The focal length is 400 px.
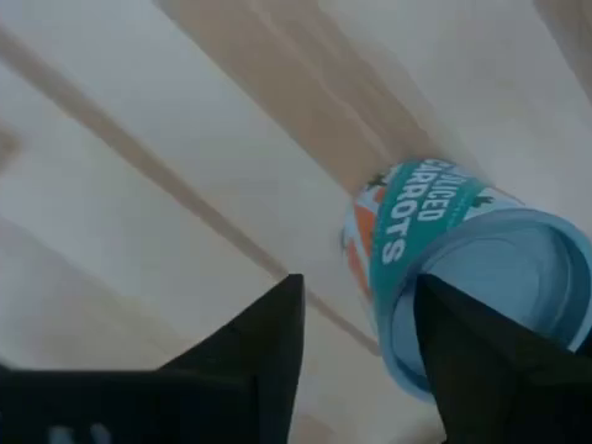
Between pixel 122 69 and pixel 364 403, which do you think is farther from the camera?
pixel 364 403

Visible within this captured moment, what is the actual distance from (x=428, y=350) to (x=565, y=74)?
4.67 inches

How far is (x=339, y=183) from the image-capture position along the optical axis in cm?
14.2

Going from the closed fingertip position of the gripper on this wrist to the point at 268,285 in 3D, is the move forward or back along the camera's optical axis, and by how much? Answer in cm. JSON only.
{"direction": "forward", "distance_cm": 4.6}

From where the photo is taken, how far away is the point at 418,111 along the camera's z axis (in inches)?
5.37

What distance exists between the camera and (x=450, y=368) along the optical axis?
79mm

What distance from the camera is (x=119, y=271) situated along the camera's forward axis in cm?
14.1

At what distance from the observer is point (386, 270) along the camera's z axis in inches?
4.05

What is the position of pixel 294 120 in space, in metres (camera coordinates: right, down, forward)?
(0.000, -0.033, 0.131)

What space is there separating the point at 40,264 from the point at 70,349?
0.117 ft

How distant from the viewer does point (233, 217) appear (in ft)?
0.460

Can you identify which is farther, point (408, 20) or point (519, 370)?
point (408, 20)

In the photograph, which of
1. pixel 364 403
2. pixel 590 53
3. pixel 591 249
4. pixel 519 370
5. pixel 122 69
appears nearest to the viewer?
pixel 519 370

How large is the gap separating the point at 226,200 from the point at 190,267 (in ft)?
0.093

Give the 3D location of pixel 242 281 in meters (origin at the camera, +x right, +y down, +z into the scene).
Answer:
(-0.020, 0.022, 0.151)

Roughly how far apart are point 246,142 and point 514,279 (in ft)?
0.296

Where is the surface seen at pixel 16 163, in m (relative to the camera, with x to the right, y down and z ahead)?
(-0.082, -0.017, 0.122)

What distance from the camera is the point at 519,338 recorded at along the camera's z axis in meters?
0.067

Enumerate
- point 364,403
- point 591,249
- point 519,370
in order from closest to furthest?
point 519,370
point 591,249
point 364,403

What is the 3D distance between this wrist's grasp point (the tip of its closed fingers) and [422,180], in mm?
40

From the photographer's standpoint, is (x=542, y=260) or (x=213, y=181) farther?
(x=213, y=181)

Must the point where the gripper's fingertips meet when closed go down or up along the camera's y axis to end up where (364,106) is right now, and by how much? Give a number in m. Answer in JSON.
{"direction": "up", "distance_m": 0.058}

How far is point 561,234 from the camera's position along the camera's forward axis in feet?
0.321

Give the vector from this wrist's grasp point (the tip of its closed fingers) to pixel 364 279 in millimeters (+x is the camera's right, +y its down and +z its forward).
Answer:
(3, -3, 8)

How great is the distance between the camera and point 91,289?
142 mm

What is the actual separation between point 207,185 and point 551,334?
0.378ft

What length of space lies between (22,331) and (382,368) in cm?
14.3
